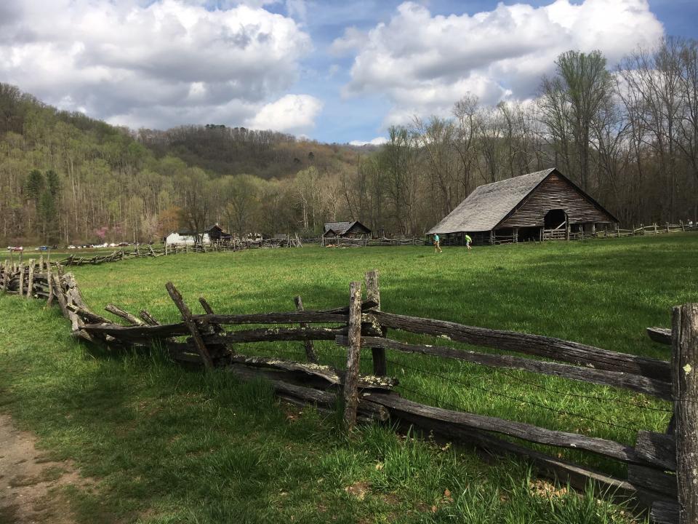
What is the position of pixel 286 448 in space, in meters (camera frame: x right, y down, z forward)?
(-0.64, 1.93, 4.29)

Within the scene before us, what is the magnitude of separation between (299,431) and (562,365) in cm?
280

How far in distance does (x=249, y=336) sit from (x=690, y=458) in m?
4.65

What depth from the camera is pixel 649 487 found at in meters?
2.77

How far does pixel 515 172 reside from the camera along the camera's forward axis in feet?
226

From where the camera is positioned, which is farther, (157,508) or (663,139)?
(663,139)

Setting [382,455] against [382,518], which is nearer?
[382,518]

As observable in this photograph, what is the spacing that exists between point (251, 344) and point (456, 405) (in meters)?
4.60

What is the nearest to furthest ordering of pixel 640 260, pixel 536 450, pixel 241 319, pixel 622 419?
pixel 536 450, pixel 622 419, pixel 241 319, pixel 640 260

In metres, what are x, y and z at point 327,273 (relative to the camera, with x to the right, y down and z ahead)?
(-1.05, 0.55, 20.28)

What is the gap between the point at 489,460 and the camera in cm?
368

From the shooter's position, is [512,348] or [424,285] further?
[424,285]

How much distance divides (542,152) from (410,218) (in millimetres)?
23846

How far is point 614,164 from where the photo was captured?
5541 cm

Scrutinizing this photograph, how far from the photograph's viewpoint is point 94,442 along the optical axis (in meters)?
4.70

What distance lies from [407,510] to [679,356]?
7.17 feet

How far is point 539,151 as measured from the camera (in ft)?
206

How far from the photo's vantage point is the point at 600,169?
5769cm

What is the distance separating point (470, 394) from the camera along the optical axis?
16.6 ft

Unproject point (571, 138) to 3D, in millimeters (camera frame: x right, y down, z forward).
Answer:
(30728, -17049, 57281)

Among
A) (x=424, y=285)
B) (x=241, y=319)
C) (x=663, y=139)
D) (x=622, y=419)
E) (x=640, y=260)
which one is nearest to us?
(x=622, y=419)

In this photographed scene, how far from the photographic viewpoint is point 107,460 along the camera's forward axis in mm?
4262

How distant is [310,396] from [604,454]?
10.2 feet
